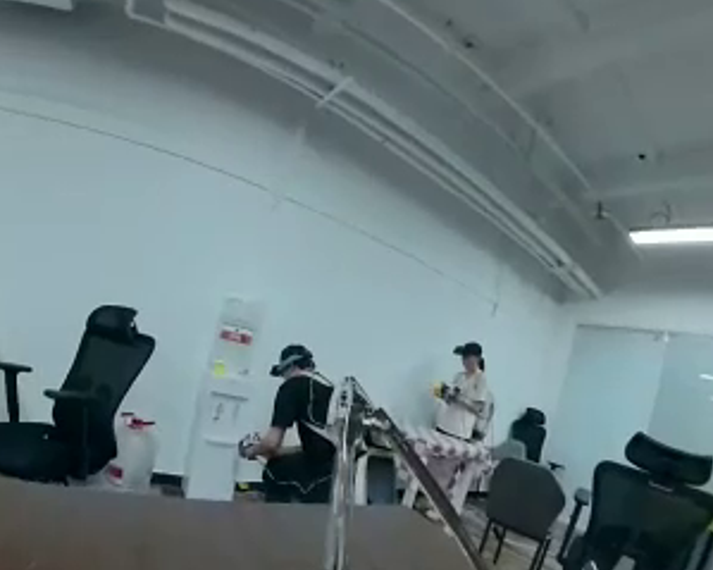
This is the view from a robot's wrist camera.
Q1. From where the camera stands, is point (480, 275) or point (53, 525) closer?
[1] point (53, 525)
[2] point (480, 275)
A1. 1

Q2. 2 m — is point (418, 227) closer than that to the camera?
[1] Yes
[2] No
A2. 2

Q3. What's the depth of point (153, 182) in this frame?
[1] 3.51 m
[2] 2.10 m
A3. 2

